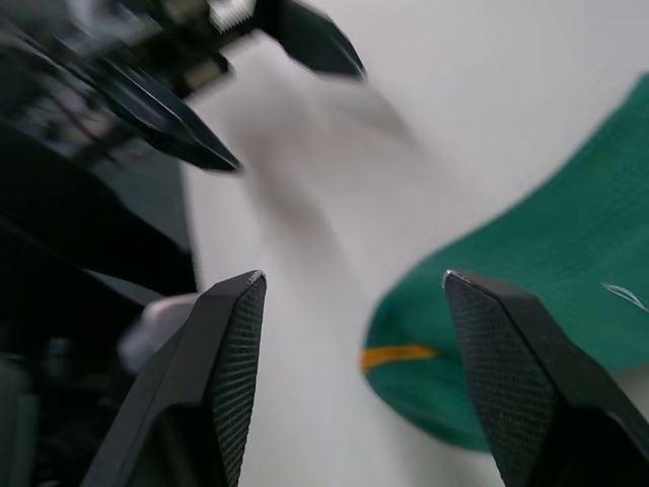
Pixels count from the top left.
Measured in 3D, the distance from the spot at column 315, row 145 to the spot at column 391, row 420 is 15.2 centimetres.
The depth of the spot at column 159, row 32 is 18.8 centimetres.
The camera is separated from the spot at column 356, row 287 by 17.8 centimetres.
